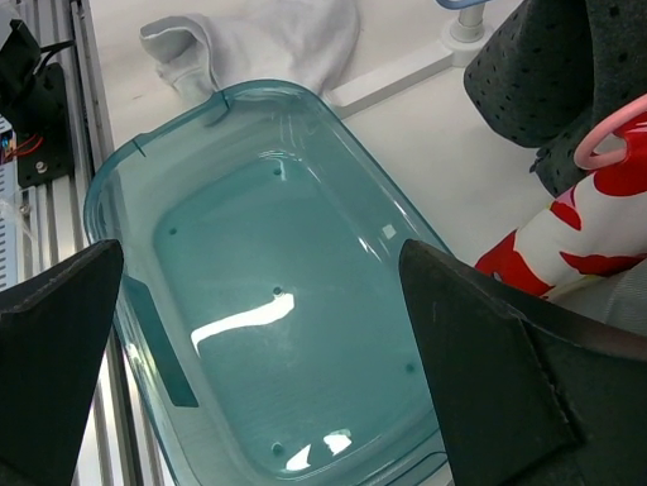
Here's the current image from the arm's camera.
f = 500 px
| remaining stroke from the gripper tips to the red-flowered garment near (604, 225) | 3cm. |
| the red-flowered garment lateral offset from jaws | Right by 13cm. |
